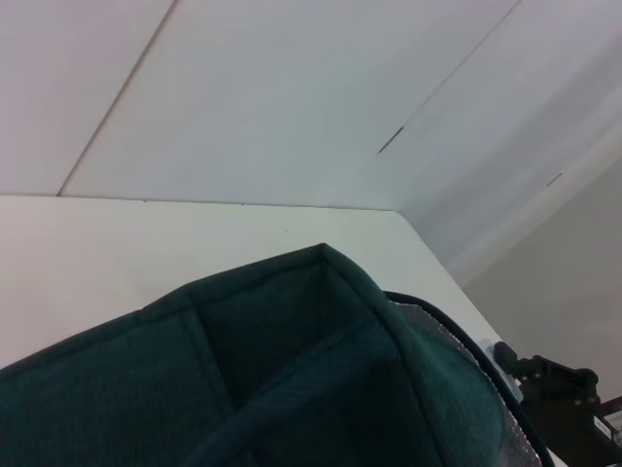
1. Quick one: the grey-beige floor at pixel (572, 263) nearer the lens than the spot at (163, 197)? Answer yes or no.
No
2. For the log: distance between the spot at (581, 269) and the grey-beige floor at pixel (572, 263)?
Around 3 centimetres
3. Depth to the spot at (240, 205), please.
Around 66 centimetres
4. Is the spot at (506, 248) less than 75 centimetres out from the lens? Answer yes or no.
No
